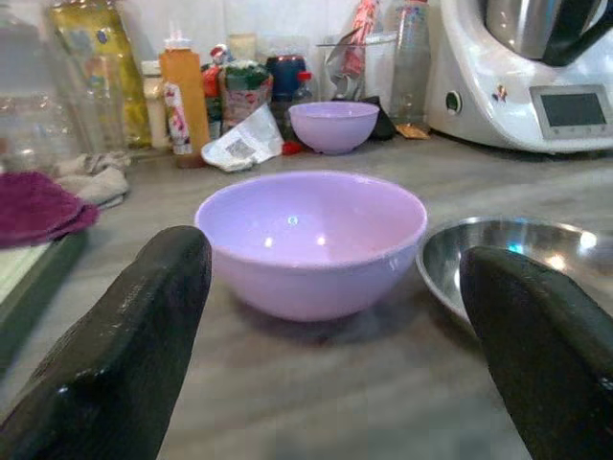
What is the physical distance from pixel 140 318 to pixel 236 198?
0.216 meters

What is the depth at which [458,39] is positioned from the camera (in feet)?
1.864

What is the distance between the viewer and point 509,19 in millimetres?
577

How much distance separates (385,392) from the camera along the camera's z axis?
0.638 ft

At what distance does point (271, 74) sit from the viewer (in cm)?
65.6

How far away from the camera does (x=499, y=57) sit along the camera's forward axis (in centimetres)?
56.8

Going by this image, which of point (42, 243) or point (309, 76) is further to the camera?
point (309, 76)

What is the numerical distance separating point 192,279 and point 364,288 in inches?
5.24

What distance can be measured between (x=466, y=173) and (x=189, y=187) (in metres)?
0.356

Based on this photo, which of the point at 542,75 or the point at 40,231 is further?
the point at 542,75

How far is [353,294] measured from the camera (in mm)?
206

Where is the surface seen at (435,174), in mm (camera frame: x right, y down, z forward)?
(164, -71, 505)

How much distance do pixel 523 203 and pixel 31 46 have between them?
27.73 inches

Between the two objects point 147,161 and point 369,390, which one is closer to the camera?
point 369,390

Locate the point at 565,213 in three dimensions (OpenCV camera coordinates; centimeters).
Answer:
(25.8, -1.6, 38.9)

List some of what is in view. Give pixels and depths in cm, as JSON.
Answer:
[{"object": "bowl", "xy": [311, 240], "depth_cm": 29.1}]

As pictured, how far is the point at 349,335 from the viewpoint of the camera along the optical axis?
231 millimetres

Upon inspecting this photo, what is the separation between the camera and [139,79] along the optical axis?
0.597 m
